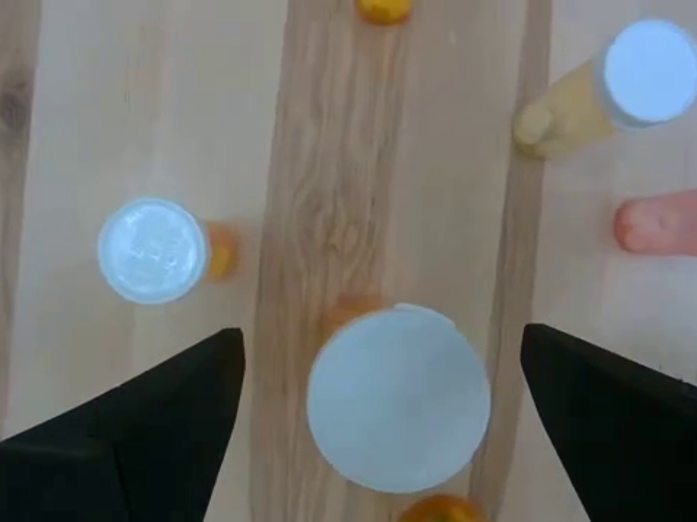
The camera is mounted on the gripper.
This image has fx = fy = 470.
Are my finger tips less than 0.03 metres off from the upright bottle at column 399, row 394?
yes
